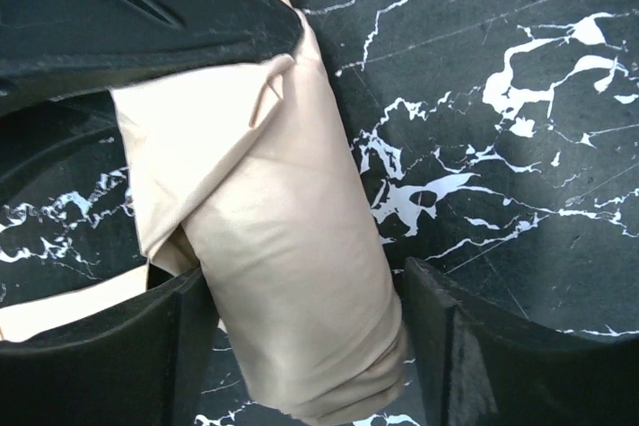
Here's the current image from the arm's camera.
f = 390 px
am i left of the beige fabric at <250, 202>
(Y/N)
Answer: N.
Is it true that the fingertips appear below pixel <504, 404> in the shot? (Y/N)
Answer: N.
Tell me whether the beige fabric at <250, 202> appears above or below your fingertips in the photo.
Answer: Above.
